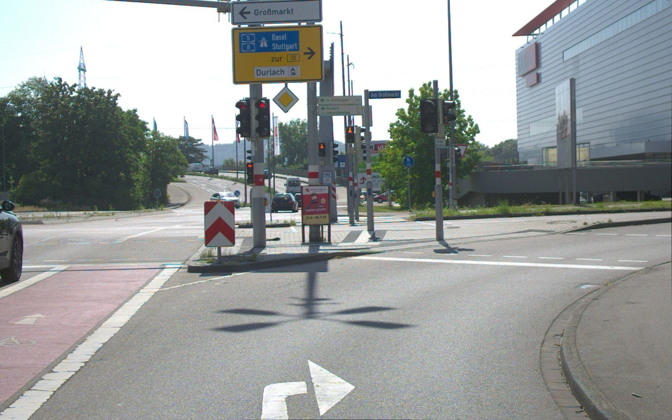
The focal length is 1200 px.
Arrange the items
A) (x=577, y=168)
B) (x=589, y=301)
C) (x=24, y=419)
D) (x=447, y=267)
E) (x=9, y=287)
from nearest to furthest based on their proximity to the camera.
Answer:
(x=24, y=419), (x=589, y=301), (x=9, y=287), (x=447, y=267), (x=577, y=168)

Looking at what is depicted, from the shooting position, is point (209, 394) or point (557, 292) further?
point (557, 292)

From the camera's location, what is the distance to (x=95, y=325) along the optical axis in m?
13.0

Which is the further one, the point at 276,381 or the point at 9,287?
the point at 9,287

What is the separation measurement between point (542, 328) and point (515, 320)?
2.32ft

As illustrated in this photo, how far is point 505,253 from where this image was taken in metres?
23.2

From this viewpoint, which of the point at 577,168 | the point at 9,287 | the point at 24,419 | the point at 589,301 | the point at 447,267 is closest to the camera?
the point at 24,419

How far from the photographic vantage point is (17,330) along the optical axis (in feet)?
41.9

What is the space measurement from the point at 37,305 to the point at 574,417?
8.88 m

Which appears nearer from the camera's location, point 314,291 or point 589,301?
point 589,301

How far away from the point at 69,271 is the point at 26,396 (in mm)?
12262

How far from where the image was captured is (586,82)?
187ft

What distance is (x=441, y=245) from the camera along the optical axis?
2524cm

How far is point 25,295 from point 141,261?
20.6 ft

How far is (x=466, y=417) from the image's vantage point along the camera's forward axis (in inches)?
321

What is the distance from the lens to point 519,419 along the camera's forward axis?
8024 millimetres

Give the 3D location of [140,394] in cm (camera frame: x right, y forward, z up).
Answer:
(-143, 886, -139)

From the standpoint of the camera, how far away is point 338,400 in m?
8.64

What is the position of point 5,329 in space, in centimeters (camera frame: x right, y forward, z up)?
(-349, 1274, -131)

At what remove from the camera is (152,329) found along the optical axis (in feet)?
42.0

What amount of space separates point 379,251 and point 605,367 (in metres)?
14.6

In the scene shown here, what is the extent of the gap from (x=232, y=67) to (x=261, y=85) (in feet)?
2.35

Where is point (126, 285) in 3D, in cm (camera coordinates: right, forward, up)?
(-309, 1790, -118)
